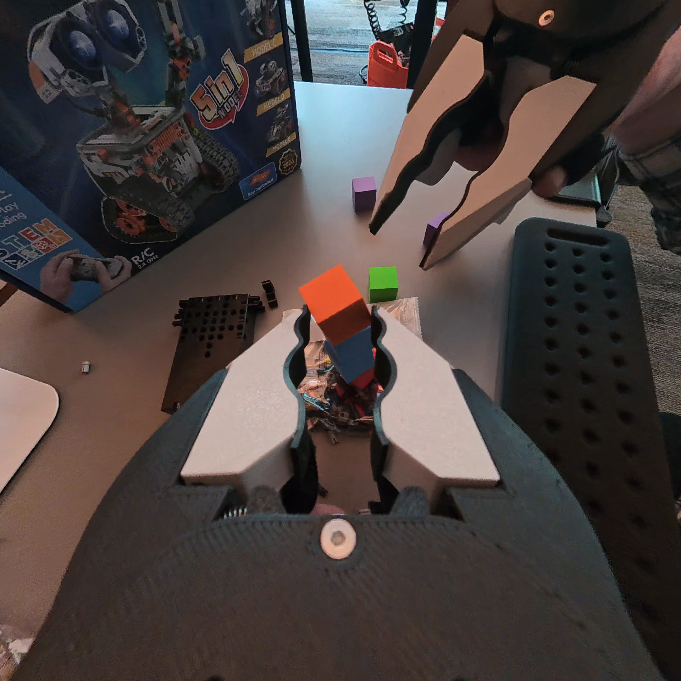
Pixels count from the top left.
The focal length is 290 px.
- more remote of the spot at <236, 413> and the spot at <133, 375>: the spot at <133, 375>
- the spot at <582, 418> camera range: 197mm
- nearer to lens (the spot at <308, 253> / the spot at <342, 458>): the spot at <342, 458>
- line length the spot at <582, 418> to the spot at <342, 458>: 169mm
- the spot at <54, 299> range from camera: 270mm
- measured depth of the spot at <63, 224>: 237mm
